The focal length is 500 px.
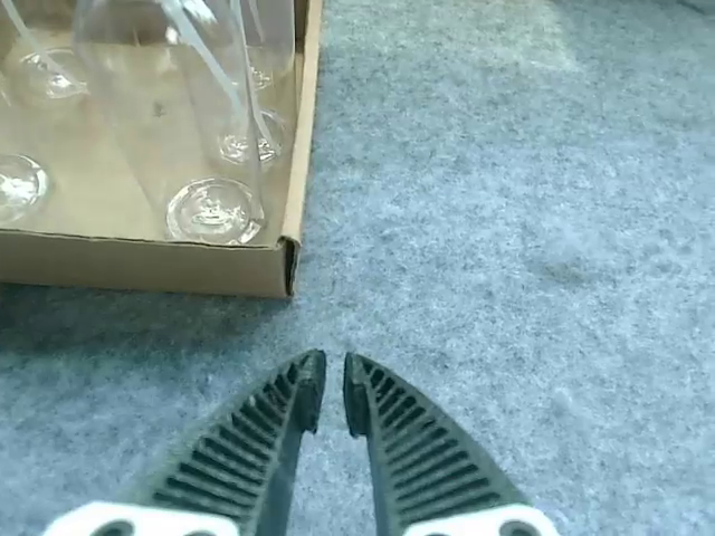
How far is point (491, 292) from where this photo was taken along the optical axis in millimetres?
200

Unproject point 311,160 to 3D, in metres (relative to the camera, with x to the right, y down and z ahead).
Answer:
(-0.026, -0.048, 0.224)

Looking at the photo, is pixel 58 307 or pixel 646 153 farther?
pixel 646 153

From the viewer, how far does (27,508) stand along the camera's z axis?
0.483 ft

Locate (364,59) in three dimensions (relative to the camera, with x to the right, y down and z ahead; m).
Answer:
(-0.003, -0.109, 0.262)

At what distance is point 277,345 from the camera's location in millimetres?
180

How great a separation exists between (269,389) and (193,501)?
1.23 inches

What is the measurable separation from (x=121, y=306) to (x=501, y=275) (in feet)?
0.474

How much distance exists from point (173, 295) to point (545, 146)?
0.596ft

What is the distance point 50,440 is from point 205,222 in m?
0.091

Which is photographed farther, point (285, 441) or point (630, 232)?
point (630, 232)

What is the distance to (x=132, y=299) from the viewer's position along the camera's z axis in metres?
0.183

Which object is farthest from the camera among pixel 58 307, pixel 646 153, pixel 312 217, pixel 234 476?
pixel 646 153

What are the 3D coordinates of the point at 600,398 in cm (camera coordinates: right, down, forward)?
(8.3, 4.7, 18.3)

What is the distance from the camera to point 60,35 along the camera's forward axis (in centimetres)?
24.3

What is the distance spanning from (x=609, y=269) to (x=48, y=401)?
0.214m

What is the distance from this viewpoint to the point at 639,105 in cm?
26.8

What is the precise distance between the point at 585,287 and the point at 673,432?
6.1cm

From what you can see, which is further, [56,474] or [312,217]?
[312,217]

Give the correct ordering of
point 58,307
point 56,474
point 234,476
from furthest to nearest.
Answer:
1. point 58,307
2. point 56,474
3. point 234,476

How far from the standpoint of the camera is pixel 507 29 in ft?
0.948

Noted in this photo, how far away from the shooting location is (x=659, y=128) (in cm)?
26.0

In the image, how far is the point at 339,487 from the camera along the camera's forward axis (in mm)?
160
